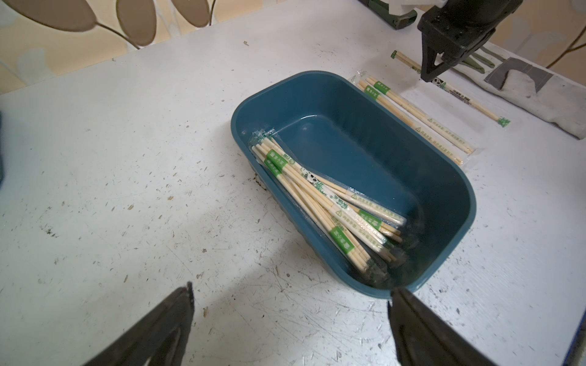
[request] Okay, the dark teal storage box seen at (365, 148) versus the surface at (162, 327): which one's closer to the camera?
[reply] surface at (162, 327)
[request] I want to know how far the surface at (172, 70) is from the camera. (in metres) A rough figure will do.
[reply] 0.38
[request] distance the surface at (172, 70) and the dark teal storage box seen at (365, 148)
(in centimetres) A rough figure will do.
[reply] 37
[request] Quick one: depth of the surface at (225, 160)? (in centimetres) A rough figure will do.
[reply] 28
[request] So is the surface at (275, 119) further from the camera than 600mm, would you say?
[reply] no
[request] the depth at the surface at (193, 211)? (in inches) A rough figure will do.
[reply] 10
